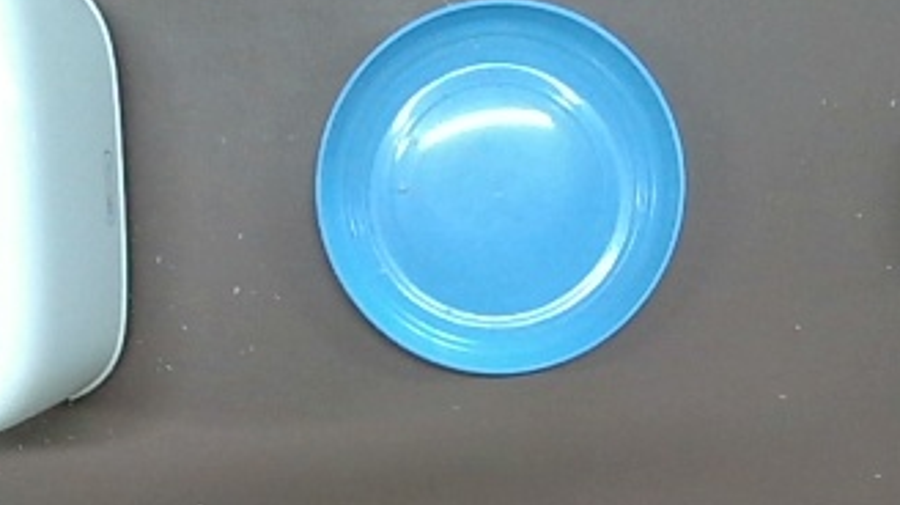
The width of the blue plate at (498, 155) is 7.8 inches.
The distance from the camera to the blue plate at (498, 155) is 22.9 inches.
